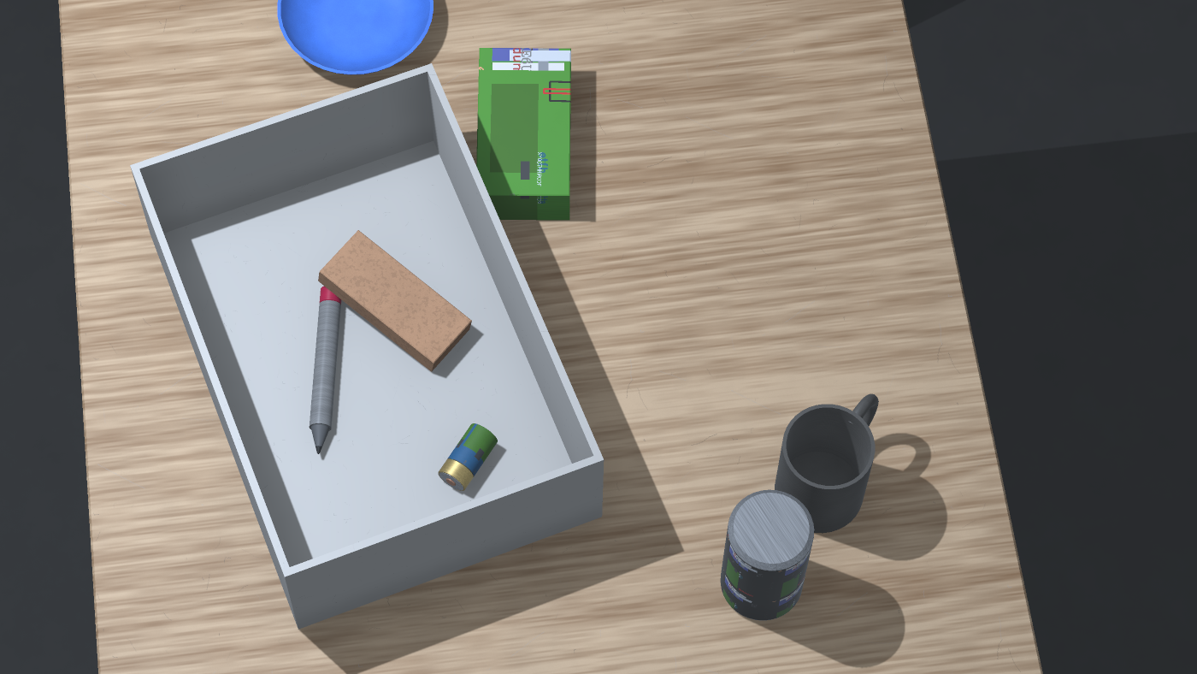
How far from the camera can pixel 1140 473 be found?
304.6 centimetres

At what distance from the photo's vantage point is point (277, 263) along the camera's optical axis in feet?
7.76

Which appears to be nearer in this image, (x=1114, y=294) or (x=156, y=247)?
(x=156, y=247)

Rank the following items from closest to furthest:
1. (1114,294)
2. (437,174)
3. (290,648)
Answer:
(290,648) → (437,174) → (1114,294)

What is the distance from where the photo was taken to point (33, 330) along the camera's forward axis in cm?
310.4

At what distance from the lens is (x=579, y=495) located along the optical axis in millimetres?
2213

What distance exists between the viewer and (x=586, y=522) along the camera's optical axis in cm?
227.2

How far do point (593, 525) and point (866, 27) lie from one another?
528 millimetres

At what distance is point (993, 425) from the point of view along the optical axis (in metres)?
3.07

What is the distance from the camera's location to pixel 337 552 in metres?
2.13

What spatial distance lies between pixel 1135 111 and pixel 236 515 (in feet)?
4.55

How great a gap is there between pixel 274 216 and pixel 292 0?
20.6 centimetres

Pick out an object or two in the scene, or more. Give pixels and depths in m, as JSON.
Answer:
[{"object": "mug", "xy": [828, 461], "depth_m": 2.293}, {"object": "marker", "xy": [325, 366], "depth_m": 2.306}]

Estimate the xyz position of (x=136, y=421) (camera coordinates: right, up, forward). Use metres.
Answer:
(-0.379, -0.069, 2.306)

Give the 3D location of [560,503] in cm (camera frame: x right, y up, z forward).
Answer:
(-3.0, -13.1, 221.2)

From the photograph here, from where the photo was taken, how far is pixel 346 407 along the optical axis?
231.0 cm

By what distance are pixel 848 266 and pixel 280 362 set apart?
0.48 meters

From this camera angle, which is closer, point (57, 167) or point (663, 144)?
point (663, 144)
